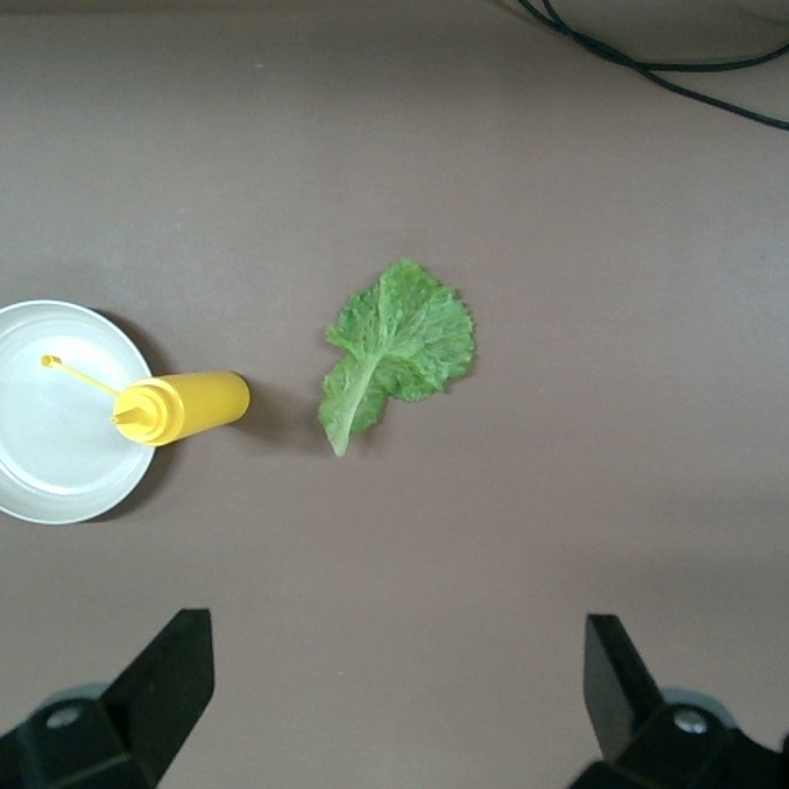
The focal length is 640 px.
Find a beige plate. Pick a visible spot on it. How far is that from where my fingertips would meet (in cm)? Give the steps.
Where the fingertips would meet: at (404, 628), depth ≈ 16.4 cm
Beige plate: at (45, 411), depth ≈ 57.5 cm
Forward = object depth - fingertip depth = 57.5 - 16.4 = 41.1 cm
Right of the fingertips ≈ -35.5 cm
Down from the fingertips ≈ -4.7 cm
Total distance = sqrt(forward^2 + right^2 + down^2) = sqrt(41.1^2 + (-35.5)^2 + (-4.7)^2) = 54.5 cm
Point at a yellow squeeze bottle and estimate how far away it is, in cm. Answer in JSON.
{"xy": [188, 406], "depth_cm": 44.9}
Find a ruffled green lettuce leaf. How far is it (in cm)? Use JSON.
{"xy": [396, 352], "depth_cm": 54.4}
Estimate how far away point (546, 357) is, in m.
0.560
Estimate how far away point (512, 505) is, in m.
0.570
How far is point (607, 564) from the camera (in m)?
0.570
